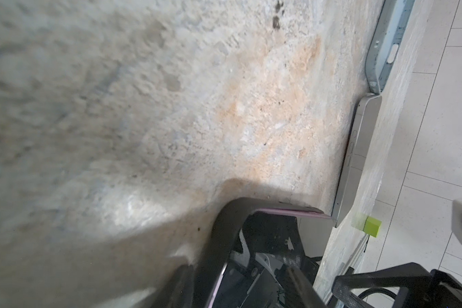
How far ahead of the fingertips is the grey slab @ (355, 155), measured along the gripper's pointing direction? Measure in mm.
156 mm
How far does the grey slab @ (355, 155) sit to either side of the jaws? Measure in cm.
13.0 cm right
